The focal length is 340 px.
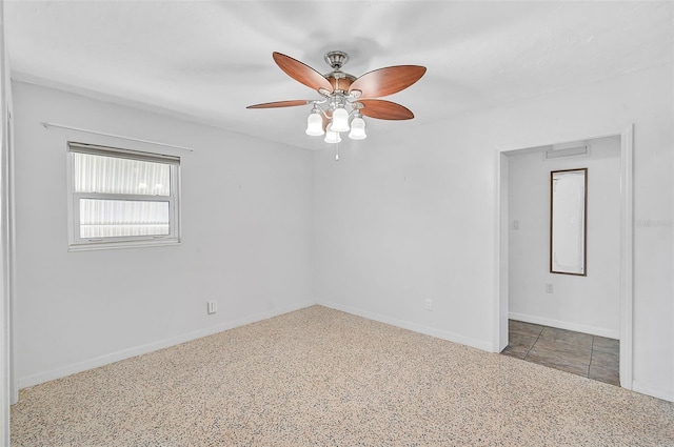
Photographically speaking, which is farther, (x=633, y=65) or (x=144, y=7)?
(x=633, y=65)

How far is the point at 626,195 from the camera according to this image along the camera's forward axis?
2.46 meters

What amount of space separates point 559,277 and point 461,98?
2.45 metres

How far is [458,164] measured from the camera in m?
3.39

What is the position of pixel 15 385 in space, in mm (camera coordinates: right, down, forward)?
(-2212, 1115, 2316)

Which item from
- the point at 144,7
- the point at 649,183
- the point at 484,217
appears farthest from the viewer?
the point at 484,217

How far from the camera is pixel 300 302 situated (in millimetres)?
4676

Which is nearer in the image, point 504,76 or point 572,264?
point 504,76

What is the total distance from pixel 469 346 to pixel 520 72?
2.47 meters

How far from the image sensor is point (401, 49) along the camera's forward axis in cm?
206

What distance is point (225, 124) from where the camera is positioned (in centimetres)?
364

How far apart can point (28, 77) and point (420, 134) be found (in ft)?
11.1

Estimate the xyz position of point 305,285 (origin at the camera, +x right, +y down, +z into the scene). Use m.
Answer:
(-0.44, 0.88, 4.77)

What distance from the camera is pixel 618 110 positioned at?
2518mm

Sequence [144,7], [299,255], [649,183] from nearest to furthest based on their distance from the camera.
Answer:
[144,7], [649,183], [299,255]

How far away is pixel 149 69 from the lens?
235 centimetres

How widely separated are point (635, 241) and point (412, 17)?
89.0 inches

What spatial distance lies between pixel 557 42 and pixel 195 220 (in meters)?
3.38

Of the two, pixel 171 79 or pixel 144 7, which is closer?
pixel 144 7

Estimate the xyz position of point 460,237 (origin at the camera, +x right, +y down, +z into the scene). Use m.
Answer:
(1.24, 0.14, 3.39)

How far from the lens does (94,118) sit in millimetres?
2871

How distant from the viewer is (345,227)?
177 inches

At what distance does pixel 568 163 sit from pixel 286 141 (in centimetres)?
330
